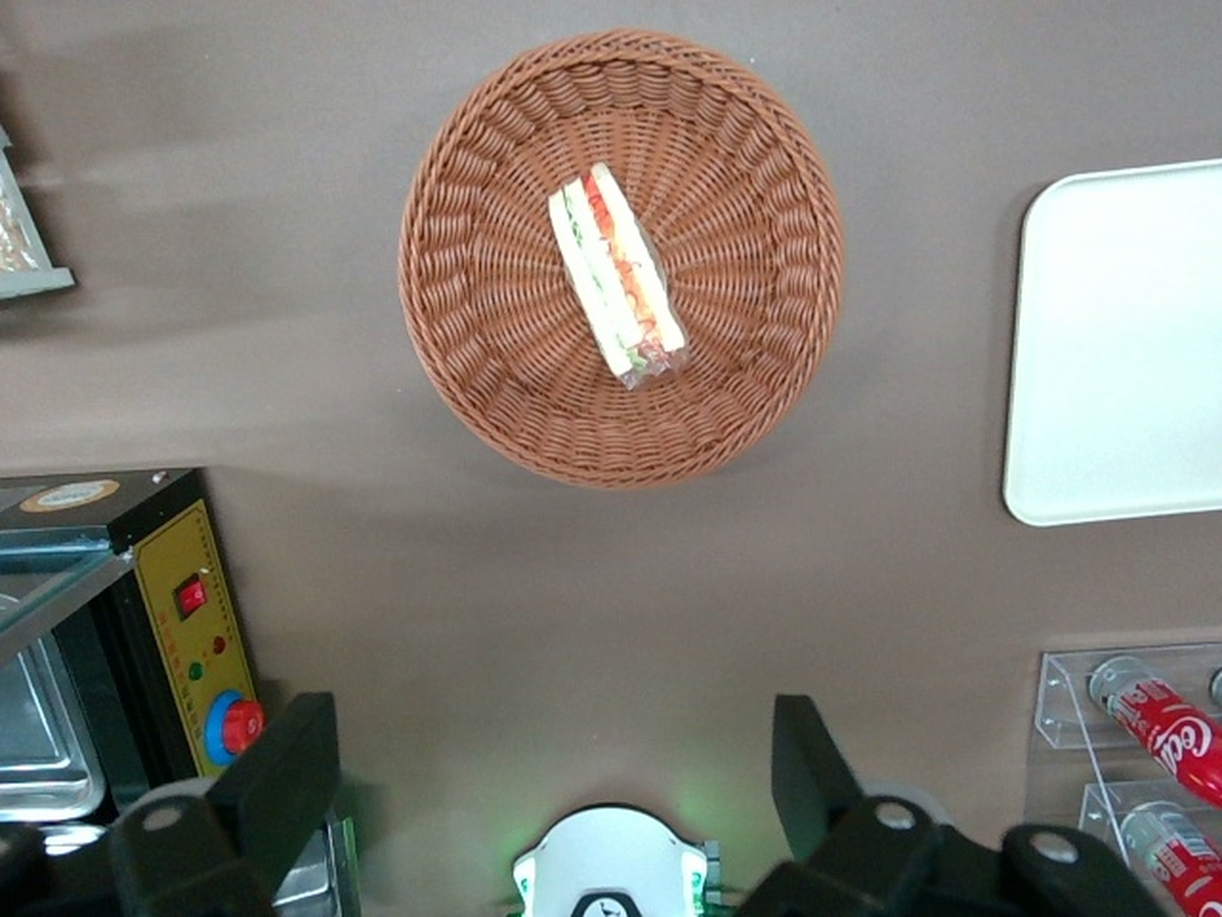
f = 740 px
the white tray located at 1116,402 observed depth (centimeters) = 56.7
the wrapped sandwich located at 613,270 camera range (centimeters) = 44.9
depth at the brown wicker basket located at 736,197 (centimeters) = 50.7
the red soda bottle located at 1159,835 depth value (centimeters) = 63.9
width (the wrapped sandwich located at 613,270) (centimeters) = 5.2
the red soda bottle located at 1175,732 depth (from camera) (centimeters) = 56.3
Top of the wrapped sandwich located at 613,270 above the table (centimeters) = 13.2
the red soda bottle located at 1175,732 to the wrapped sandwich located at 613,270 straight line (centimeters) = 54.8
